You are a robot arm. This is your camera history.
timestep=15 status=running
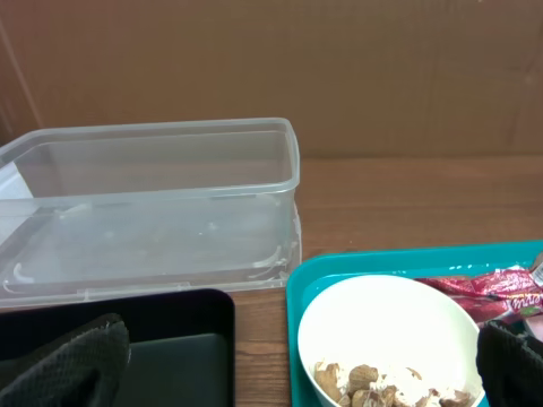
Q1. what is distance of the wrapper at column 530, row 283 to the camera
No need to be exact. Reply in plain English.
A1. The camera is separated from the wrapper at column 530, row 283 by 25 cm.

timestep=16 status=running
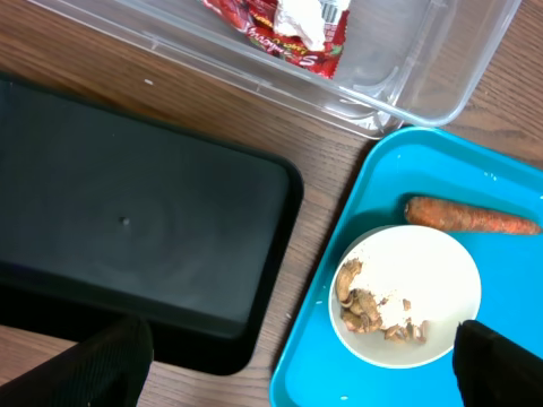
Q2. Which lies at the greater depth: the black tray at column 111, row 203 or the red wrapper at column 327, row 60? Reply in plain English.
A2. Ranking the black tray at column 111, row 203 and the red wrapper at column 327, row 60 by depth, the farther comes out as the black tray.

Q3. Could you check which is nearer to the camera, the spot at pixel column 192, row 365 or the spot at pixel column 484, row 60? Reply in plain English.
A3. The spot at pixel column 192, row 365 and the spot at pixel column 484, row 60 differ in depth, and the closer of them is the spot at pixel column 484, row 60.

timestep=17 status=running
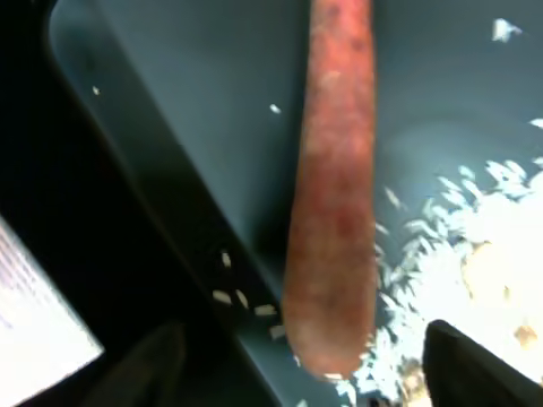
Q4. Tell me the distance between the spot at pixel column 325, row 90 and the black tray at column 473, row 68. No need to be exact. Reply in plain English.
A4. The 3D distance between the spot at pixel column 325, row 90 and the black tray at column 473, row 68 comes to 5 cm.

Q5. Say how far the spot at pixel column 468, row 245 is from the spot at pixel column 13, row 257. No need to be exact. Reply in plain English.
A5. The distance of the spot at pixel column 468, row 245 from the spot at pixel column 13, row 257 is about 16 cm.

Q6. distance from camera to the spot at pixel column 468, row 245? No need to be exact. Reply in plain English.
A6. From where the picture was taken, the spot at pixel column 468, row 245 is about 12 cm away.

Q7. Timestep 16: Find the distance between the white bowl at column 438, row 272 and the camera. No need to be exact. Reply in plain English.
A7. The white bowl at column 438, row 272 lies at roughly 29 cm from the camera.

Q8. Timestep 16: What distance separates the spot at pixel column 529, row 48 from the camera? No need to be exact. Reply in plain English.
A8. The camera is separated from the spot at pixel column 529, row 48 by 28 cm.

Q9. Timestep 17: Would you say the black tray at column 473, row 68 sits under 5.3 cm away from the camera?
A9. No.

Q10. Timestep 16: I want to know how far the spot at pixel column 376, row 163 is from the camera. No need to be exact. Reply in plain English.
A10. The z-distance from the camera to the spot at pixel column 376, row 163 is 30 cm.

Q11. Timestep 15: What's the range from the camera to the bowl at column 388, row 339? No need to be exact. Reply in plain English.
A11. The depth of the bowl at column 388, row 339 is 26 cm.

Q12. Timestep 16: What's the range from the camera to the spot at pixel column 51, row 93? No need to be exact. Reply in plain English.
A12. Along the camera's viewing axis, the spot at pixel column 51, row 93 is 30 cm out.

